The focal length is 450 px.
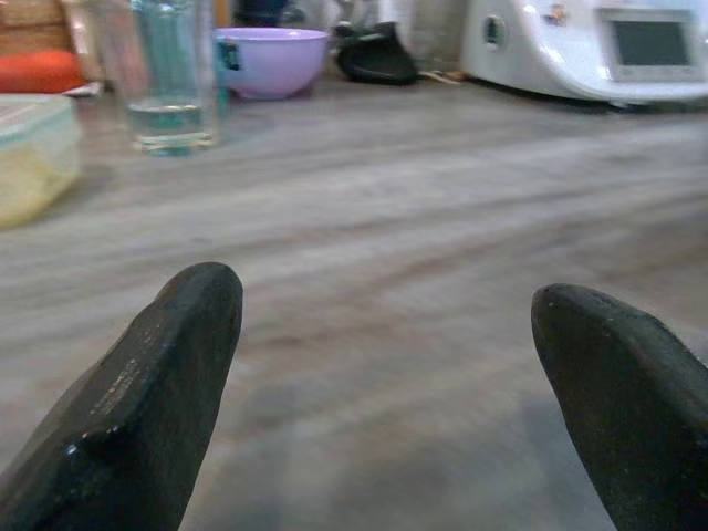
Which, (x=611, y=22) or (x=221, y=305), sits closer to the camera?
(x=221, y=305)

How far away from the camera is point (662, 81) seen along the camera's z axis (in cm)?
46.1

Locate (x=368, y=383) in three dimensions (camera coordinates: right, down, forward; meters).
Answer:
(0.003, 0.036, 0.135)

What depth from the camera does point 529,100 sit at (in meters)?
0.52

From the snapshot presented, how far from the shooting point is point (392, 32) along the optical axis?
1.837 ft

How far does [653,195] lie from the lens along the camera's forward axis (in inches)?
10.69

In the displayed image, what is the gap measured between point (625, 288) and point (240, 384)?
0.15m

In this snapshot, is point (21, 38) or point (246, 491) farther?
point (21, 38)

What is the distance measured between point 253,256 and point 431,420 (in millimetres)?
109

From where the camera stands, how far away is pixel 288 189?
265 millimetres

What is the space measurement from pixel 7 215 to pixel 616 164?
37.1 centimetres

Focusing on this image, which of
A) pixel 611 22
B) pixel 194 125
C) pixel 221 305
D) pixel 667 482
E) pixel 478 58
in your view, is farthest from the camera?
pixel 478 58

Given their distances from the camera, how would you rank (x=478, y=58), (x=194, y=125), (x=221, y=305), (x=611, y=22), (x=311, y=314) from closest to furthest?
(x=221, y=305)
(x=311, y=314)
(x=194, y=125)
(x=611, y=22)
(x=478, y=58)

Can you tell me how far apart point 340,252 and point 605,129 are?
13.18 inches

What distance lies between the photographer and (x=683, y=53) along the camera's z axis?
1.544 feet

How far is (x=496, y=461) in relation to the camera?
0.372 ft

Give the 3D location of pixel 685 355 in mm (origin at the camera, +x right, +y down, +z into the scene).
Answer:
(48, 14, 66)

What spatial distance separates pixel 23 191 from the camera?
0.21m

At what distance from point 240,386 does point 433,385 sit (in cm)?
5.7

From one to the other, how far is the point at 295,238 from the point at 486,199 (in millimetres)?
115

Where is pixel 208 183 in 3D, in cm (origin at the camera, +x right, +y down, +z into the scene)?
(-9.0, -4.8, 27.1)

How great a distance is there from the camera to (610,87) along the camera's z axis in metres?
0.45

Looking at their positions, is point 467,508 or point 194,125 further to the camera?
point 194,125
